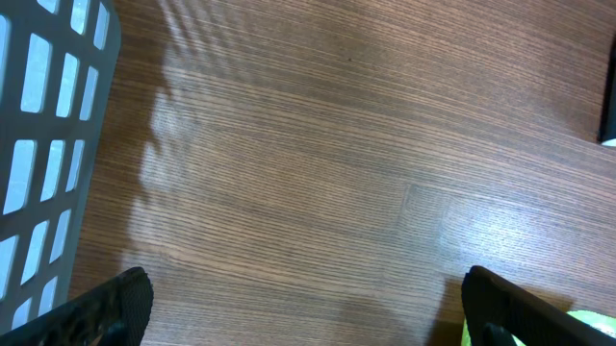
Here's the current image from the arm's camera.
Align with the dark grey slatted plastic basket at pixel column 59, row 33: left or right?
Easy: left.

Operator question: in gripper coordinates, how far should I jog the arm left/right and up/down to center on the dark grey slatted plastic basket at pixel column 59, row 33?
You'd move 10.9 cm to the left and 6.8 cm up.

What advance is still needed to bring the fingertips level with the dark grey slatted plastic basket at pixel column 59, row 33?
Something like 7.8 cm.

